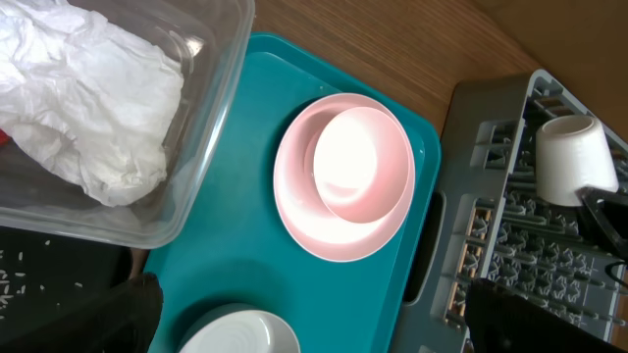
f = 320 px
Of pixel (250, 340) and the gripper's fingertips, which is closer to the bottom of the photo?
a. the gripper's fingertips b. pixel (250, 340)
b
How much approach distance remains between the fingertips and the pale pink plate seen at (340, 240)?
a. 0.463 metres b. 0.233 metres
b
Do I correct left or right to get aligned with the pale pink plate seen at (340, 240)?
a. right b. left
a
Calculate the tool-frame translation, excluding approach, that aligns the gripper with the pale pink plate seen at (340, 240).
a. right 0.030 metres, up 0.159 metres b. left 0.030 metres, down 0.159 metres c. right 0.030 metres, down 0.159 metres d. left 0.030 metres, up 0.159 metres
c
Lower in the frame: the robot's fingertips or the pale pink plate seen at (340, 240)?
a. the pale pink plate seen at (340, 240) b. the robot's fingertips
b
